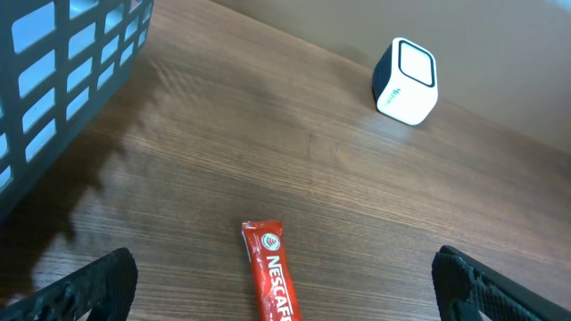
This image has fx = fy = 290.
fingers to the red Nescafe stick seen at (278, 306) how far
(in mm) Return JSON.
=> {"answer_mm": 111}
